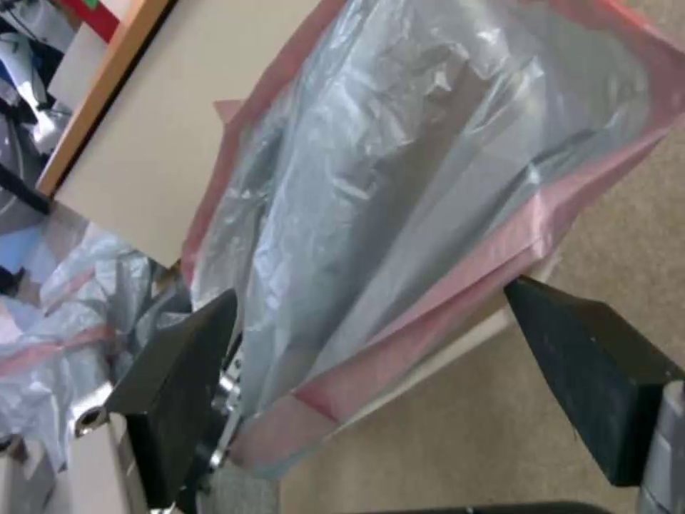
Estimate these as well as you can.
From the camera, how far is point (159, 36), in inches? 10 inches.
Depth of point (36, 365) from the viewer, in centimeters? 60 centimeters.
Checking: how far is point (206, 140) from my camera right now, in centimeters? 33 centimeters.
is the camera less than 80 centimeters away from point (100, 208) Yes.
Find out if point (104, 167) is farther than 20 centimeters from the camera Yes.
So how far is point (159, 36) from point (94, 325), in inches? 21 inches.
